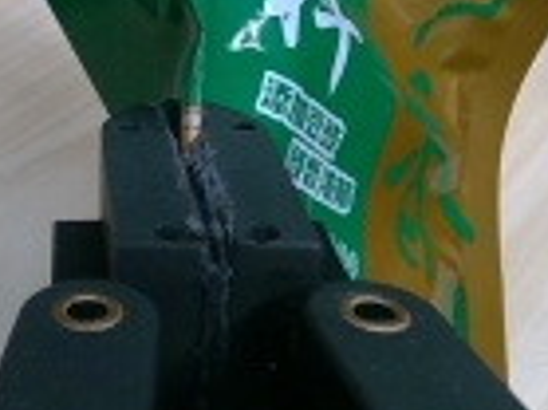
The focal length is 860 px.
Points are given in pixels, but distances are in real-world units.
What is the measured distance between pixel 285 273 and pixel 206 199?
0.01 metres

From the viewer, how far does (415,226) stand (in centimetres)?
18.1

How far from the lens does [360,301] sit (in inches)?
3.03

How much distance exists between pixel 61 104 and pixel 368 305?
0.21 m

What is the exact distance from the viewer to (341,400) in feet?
0.22

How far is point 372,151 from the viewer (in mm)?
170

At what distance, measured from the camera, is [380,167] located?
0.17 m

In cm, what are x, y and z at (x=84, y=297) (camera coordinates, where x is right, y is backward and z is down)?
(-1.6, -7.1, 0.8)

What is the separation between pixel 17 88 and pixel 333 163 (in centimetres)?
14.2

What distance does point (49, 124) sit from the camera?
0.860 ft

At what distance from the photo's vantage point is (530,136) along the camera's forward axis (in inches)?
13.31

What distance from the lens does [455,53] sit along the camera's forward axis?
0.593 feet

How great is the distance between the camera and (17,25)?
0.28m

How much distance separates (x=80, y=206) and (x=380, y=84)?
11.5cm

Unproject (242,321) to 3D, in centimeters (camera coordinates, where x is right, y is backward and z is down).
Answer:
(-0.3, -8.2, 1.1)

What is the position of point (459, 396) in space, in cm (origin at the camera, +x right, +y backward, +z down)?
(1.3, -6.7, 1.3)
